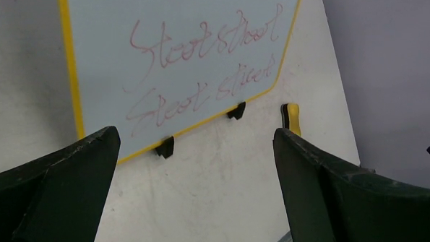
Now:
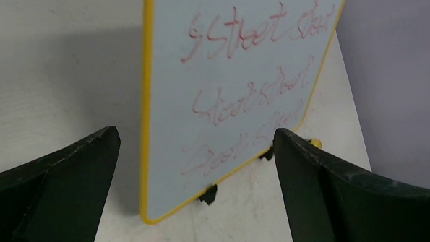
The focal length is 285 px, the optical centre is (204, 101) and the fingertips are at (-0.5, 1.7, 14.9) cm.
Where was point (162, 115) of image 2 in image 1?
[90, 43]
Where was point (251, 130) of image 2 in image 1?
[212, 81]
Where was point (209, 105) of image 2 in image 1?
[152, 40]
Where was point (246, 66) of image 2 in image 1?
[195, 1]
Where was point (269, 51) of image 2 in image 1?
out of view
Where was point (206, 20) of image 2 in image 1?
out of view
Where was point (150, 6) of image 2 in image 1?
out of view
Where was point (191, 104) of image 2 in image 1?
[128, 36]
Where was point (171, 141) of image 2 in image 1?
[108, 76]
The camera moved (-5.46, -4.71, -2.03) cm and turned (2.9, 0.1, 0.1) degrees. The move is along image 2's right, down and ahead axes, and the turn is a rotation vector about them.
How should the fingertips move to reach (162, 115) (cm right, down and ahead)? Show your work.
Match in image 1: (90, 43)
Lens distortion: small
Without the rotation = (90, 43) rotated by (-2.9, -0.1, -0.1) degrees = (90, 58)
Disparity in x = 90 − 162 = -72 px
Pixels from centre = 90 − 204 = -114 px
Depth = (focal length × move right − pixels from centre × move ahead) ÷ disparity = (285 × (-5.46) − (-114) × (-2.03)) ÷ (-72) = (-1556.1 − 231.42) ÷ (-72) = -1787.52 ÷ (-72) = 24.8 cm
Right of the camera = (x − centre x) × depth ÷ focal length = (162 − 204) × 24.8 ÷ 285 = -3.7 cm
Down from the camera = (y − centre y) × depth ÷ focal length = (115 − 101) × 24.8 ÷ 285 = 1.2 cm
Offset = (right, down, depth) − fingertips = (-3.7, 1.2, 24.8) − (-0.5, 1.7, 14.9) = (-3.2, -0.5, 9.9) cm
Between the fingers? no
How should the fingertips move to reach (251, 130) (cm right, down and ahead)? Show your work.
Match in image 1: (212, 81)
Lens distortion: small
Without the rotation = (212, 81) rotated by (-2.9, -0.1, -0.1) degrees = (211, 95)
Disparity in x = 211 − 251 = -40 px
Pixels from centre = 211 − 204 = 7 px
Depth = (focal length × move right − pixels from centre × move ahead) ÷ disparity = (285 × (-5.46) − 7 × (-2.03)) ÷ (-40) = (-1556.1 − (-14.21)) ÷ (-40) = -1541.89 ÷ (-40) = 38.5 cm
Right of the camera = (x − centre x) × depth ÷ focal length = (251 − 204) × 38.5 ÷ 285 = 6.3 cm
Down from the camera = (y − centre y) × depth ÷ focal length = (130 − 101) × 38.5 ÷ 285 = 3.9 cm
Offset = (right, down, depth) − fingertips = (6.3, 3.9, 38.5) − (-0.5, 1.7, 14.9) = (6.8, 2.2, 23.6) cm
Between the fingers? no
